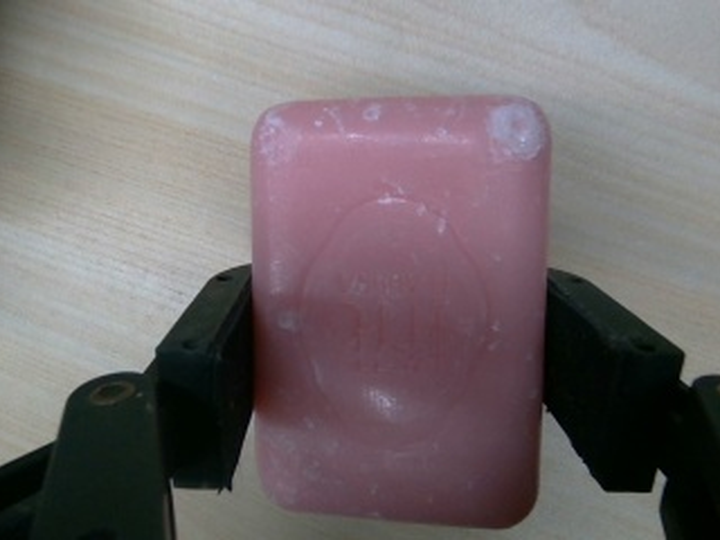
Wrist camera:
Q: Point to a pink soap bar, then give the depth in m.
A: 399,309, 0.080 meters
Q: Depth estimate for the spot at 264,349, please. Give it in m. Leave out the unit.
A: 0.085
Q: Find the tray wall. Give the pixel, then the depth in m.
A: tray wall not visible
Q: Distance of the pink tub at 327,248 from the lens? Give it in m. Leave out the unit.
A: not in the image
Q: Could you estimate how far the spot at 444,379 is from the camera? Give it in m. Leave out the unit.
A: 0.081
